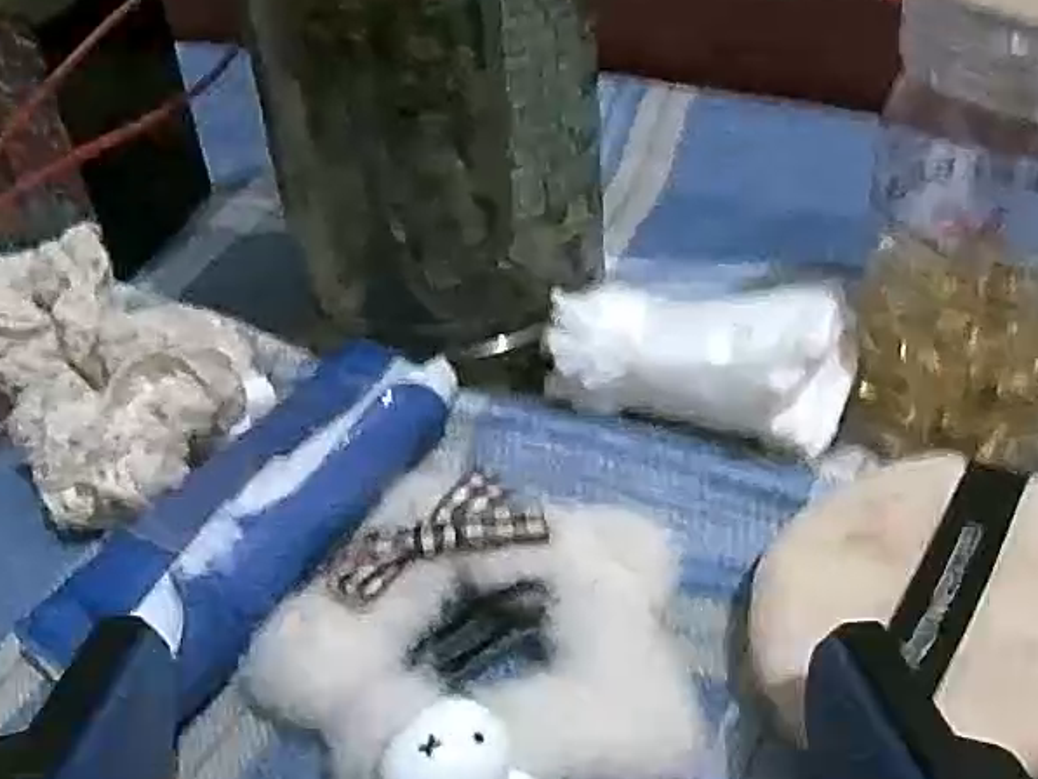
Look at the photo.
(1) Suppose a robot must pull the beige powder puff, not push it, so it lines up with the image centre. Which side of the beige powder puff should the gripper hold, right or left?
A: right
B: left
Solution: B
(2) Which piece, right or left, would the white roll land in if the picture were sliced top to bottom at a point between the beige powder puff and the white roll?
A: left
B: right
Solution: A
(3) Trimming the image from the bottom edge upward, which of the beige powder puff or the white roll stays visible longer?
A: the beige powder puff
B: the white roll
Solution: B
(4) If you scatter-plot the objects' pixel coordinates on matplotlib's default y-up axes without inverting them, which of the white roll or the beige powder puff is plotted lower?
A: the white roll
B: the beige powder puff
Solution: A
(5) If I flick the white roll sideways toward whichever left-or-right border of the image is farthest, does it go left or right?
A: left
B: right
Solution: A
